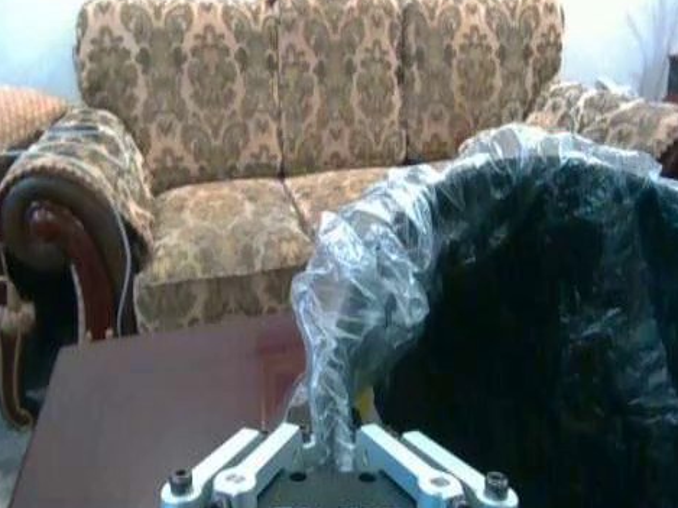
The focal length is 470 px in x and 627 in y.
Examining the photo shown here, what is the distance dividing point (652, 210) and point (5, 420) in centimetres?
168.8

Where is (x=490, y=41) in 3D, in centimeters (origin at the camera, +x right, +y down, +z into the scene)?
(64.1, -68.4, 208.1)

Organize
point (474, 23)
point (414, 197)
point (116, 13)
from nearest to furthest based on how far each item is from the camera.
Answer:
point (414, 197) → point (116, 13) → point (474, 23)

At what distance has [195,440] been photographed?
0.700 meters

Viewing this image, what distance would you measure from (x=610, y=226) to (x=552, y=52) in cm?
218.4

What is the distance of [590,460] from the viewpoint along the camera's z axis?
0.915 feet

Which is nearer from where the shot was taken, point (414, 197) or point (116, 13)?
point (414, 197)

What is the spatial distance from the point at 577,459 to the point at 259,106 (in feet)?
5.609

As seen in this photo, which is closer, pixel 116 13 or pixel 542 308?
pixel 542 308

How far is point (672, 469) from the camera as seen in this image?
253mm

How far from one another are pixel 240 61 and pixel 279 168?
0.344 meters

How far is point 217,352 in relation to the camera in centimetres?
87.8

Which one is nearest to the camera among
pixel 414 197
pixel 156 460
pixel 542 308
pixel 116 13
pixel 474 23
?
pixel 414 197

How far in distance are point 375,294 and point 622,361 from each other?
0.518 ft

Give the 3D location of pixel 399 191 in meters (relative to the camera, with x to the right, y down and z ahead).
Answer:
(0.027, -0.022, 0.221)

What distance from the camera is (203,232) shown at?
142.3 centimetres

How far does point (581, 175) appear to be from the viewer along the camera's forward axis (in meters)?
0.254

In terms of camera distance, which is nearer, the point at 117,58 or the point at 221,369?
the point at 221,369

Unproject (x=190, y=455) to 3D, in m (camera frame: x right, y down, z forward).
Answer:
(-0.223, 0.224, 0.680)

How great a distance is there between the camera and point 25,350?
50.51 inches

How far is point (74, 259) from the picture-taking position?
48.00 inches

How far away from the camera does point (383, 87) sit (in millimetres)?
1996

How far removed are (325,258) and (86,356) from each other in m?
0.816
